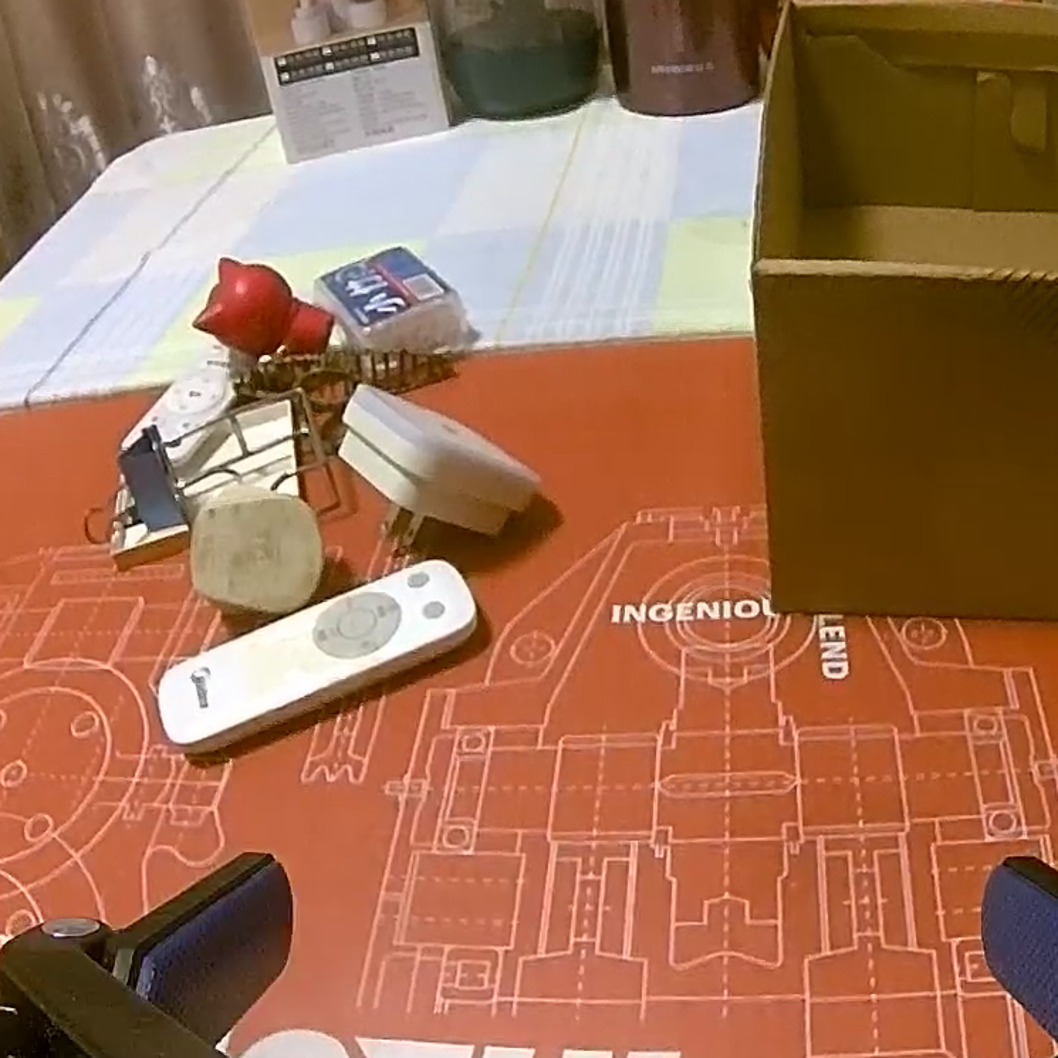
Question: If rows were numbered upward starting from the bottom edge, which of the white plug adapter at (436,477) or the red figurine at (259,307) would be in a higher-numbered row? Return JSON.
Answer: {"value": "the red figurine"}

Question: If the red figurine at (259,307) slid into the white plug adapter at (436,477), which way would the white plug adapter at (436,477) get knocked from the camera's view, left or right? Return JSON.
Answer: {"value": "right"}

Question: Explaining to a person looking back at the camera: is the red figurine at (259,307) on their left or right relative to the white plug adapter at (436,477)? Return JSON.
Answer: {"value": "right"}

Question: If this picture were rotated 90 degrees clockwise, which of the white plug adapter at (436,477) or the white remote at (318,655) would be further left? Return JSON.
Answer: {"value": "the white remote"}

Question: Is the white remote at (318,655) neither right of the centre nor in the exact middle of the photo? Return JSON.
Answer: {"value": "yes"}

